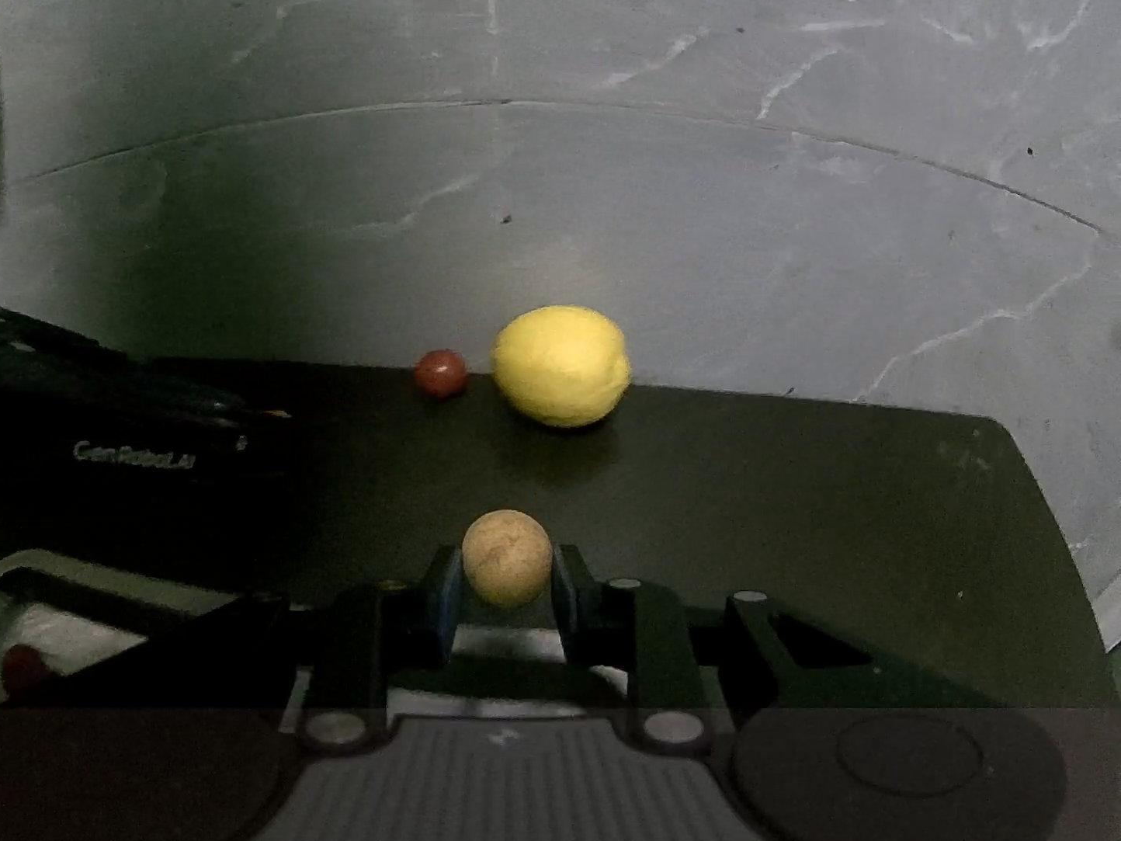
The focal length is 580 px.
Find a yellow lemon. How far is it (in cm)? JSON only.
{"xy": [560, 366], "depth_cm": 21.5}
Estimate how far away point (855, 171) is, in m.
0.19
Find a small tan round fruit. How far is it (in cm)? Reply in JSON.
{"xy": [506, 556], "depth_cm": 12.6}
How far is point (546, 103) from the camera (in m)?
0.20
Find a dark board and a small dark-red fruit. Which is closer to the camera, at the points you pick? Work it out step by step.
Dark board: at (772, 488), depth ≈ 22.6 cm
Small dark-red fruit: at (440, 373), depth ≈ 25.7 cm
Compare the depths: 22.6 < 25.7
Closer: dark board
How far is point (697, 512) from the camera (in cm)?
22.0
